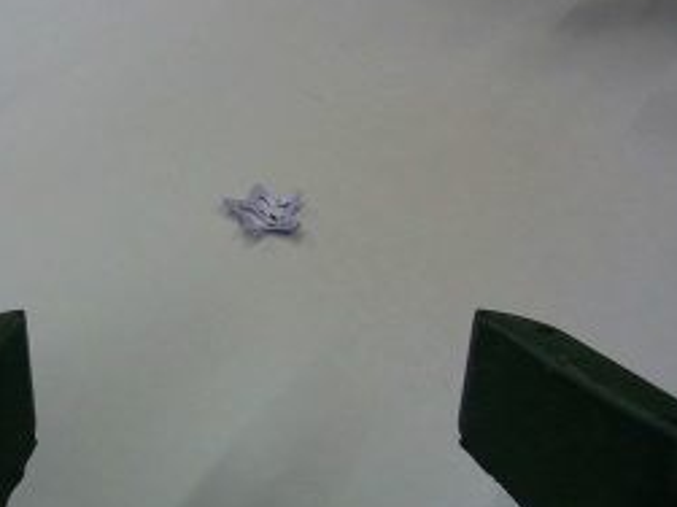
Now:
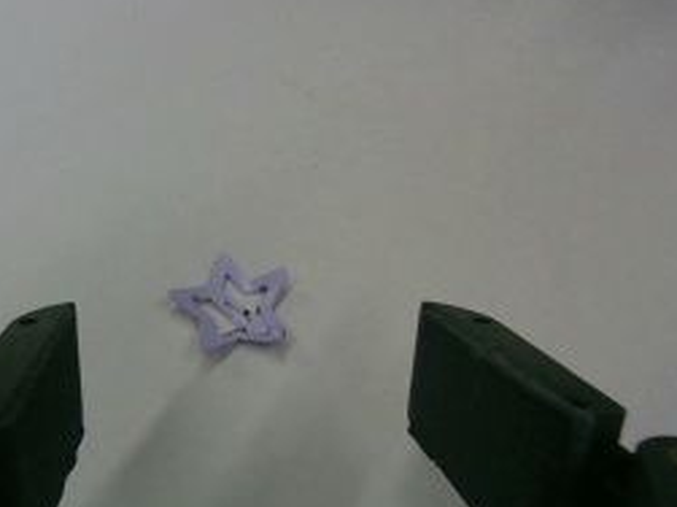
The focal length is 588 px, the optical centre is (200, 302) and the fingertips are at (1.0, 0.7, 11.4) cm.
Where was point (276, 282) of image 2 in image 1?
[293, 199]
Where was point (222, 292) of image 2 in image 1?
[258, 204]
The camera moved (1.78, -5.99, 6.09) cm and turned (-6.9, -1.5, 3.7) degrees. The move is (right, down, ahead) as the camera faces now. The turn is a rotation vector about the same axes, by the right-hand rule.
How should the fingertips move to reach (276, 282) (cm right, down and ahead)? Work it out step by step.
In image 1: (293, 199)
Lens distortion: small
With the camera's turn undone = (293, 199) rotated by (6.9, 1.5, -3.7) degrees = (302, 117)
Disparity in y = 117 - 282 = -165 px
Pixels from centre = 117 - 302 = -185 px
Depth = (focal length * move down - pixels from centre * move ahead) / disparity = (588 * (-5.99) - (-185) * 6.09) / (-165) = (-3522.12 - (-1126.65)) / (-165) = -2395.47 / (-165) = 14.5 cm
Right of the camera = (x - centre x) * depth / focal length = (276 - 200) * 14.5 / 588 = 1.9 cm
Down from the camera = (y - centre y) * depth / focal length = (282 - 302) * 14.5 / 588 = -0.5 cm
Offset = (right, down, depth) - fingertips = (1.9, -0.5, 14.5) - (1.0, 0.7, 11.4) = (0.9, -1.2, 3.1) cm
Between the fingers? no
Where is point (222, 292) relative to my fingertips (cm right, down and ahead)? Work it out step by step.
In image 1: (258, 204)
Lens distortion: small
With the camera's turn undone = (258, 204) rotated by (6.9, 1.5, -3.7) degrees = (266, 125)
Disparity in y = 125 - 292 = -167 px
Pixels from centre = 125 - 302 = -177 px
Depth = (focal length * move down - pixels from centre * move ahead) / disparity = (588 * (-5.99) - (-177) * 6.09) / (-167) = (-3522.12 - (-1077.93)) / (-167) = -2444.19 / (-167) = 14.6 cm
Right of the camera = (x - centre x) * depth / focal length = (222 - 200) * 14.6 / 588 = 0.5 cm
Down from the camera = (y - centre y) * depth / focal length = (292 - 302) * 14.6 / 588 = -0.2 cm
Offset = (right, down, depth) - fingertips = (0.5, -0.2, 14.6) - (1.0, 0.7, 11.4) = (-0.5, -0.9, 3.2) cm
Between the fingers? no
